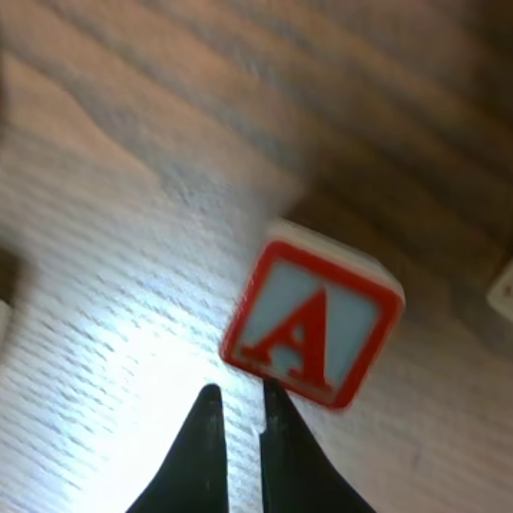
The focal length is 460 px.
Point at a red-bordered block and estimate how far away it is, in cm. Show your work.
Position in the image: (307, 321)
Edges: (243, 293), (377, 353)
Size in pixels = √((377 − 243)² + (353 − 293)²) = 147 px
Actual size ≈ 2.9 cm
Distance from the camera = focal length × actual size / size in pixels = 460 × 2.9 / 147 = 9.1 cm
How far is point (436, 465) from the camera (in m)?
0.123
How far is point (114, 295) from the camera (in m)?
0.128
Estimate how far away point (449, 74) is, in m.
0.107
